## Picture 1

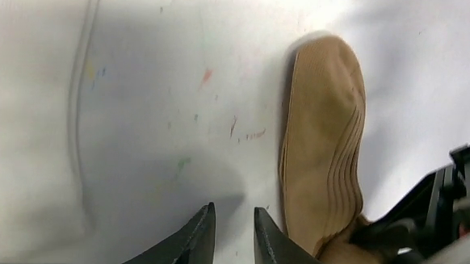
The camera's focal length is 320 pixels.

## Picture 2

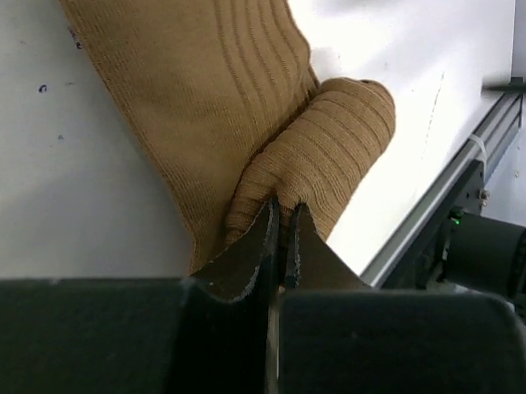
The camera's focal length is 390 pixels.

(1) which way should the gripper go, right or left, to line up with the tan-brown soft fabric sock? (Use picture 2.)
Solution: Left.
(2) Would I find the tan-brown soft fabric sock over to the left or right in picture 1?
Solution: Right.
